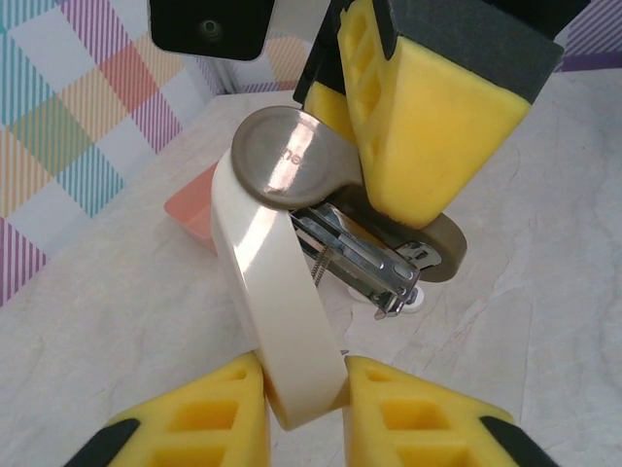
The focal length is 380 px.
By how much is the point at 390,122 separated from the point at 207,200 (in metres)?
0.48

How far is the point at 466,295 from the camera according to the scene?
0.34 m

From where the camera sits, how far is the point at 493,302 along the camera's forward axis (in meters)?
0.32

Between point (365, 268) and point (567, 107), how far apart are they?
528 millimetres

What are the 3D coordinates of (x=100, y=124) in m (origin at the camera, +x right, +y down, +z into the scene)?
(-0.336, -0.181, 0.621)

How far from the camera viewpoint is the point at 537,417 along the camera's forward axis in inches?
10.12

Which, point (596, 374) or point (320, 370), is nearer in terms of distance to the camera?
point (320, 370)

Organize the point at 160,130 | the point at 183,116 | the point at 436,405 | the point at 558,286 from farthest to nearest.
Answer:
the point at 183,116 → the point at 160,130 → the point at 558,286 → the point at 436,405

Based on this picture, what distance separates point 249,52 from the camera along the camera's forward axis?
0.490ft

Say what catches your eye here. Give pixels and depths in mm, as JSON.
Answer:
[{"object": "metal magazine", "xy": [360, 257], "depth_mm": 93}]

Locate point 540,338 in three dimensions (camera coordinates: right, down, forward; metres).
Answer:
(0.182, 0.080, 0.293)

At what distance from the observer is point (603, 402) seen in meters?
0.25

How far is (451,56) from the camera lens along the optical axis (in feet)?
0.26

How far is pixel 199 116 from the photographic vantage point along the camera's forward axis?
771mm

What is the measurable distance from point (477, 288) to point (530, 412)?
4.21 inches

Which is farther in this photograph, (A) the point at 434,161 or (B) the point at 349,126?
(B) the point at 349,126

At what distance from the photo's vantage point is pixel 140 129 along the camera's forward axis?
68.6cm

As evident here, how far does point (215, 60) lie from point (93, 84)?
0.950 ft
